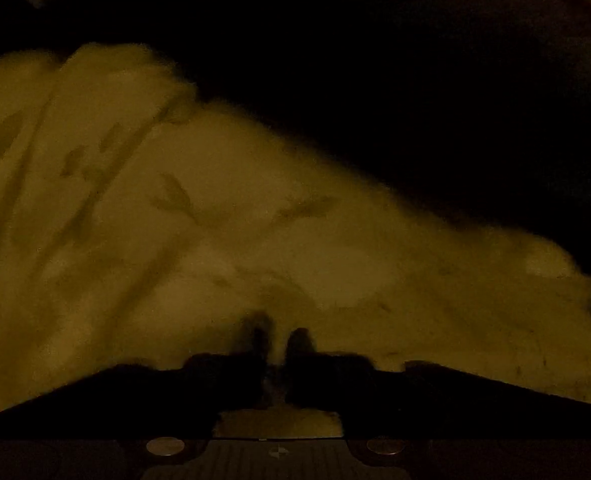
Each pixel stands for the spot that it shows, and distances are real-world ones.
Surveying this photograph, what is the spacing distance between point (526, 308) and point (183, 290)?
238mm

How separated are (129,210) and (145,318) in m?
0.06

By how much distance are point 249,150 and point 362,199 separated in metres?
0.08

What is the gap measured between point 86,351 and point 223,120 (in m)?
0.15

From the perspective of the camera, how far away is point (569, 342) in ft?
0.76

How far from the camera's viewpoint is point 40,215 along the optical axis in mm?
177

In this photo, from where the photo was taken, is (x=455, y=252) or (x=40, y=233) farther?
(x=455, y=252)

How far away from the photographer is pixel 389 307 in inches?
8.57

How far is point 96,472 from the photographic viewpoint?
47 mm

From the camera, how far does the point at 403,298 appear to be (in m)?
0.22

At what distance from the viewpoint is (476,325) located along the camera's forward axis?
0.23 m

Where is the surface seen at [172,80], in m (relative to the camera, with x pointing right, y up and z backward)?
(-0.077, 0.102, -0.215)

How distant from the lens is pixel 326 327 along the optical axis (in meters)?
0.20

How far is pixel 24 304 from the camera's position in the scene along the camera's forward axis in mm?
163

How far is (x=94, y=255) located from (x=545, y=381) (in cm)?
30.9

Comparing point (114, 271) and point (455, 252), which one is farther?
point (455, 252)

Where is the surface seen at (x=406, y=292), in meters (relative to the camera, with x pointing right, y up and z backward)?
(0.069, -0.032, -0.225)

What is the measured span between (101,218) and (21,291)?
2.49 inches

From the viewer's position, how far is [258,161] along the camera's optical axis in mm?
216

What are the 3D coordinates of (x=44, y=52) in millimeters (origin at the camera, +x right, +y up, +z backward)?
(-176, 137, -199)
